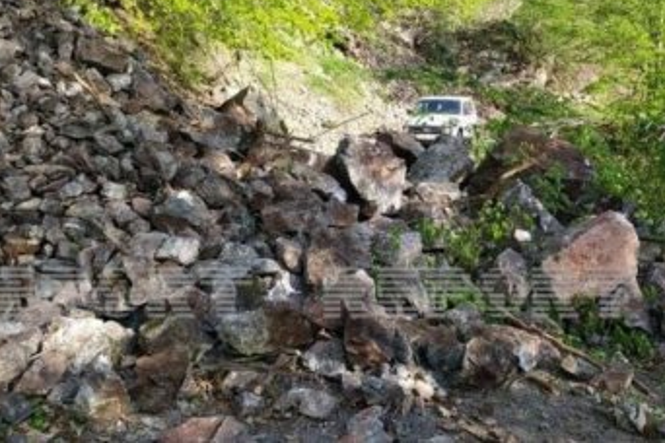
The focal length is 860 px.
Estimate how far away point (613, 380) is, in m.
5.531
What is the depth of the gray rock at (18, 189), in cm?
652.0
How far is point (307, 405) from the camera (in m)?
4.863
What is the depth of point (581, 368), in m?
5.641
